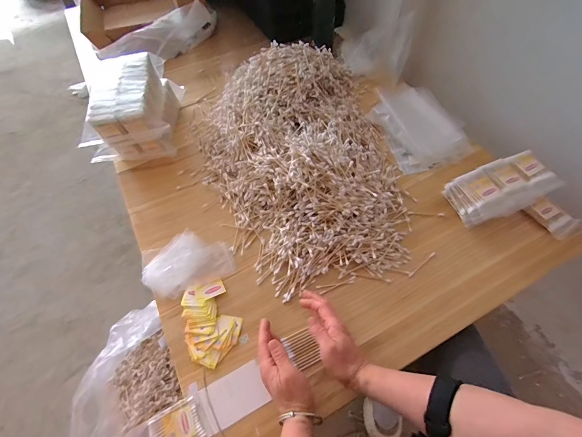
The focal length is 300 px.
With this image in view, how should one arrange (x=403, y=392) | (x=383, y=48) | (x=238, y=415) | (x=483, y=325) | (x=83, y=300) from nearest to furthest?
(x=403, y=392) < (x=238, y=415) < (x=383, y=48) < (x=483, y=325) < (x=83, y=300)

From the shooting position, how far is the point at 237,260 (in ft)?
1.832

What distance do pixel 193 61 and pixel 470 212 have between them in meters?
0.873

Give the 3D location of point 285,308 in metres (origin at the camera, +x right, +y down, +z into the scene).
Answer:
(-0.009, 0.153, 0.513)

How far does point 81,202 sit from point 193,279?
0.890 metres

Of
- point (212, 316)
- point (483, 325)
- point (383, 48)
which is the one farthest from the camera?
point (483, 325)

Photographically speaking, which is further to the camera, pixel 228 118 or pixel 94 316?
pixel 94 316

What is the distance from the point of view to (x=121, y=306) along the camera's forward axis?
1059 mm

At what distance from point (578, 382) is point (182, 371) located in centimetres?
88.2

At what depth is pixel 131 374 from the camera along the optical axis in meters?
0.802

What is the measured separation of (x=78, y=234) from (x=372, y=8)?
1.176 m

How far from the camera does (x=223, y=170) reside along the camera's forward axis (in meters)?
0.648

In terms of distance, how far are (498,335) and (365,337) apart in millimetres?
580

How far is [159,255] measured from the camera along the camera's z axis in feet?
1.814

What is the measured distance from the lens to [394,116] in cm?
64.8

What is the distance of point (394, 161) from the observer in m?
0.638

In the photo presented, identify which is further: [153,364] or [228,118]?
[153,364]

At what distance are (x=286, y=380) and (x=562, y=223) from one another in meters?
0.499

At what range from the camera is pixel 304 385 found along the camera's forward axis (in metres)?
0.397

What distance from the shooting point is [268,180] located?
57.6cm

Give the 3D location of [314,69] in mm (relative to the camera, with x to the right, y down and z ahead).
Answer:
(53, -338, 687)

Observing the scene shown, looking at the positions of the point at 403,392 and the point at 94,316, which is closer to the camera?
the point at 403,392

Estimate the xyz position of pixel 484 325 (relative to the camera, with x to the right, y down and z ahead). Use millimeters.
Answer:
(543, 299, 853)
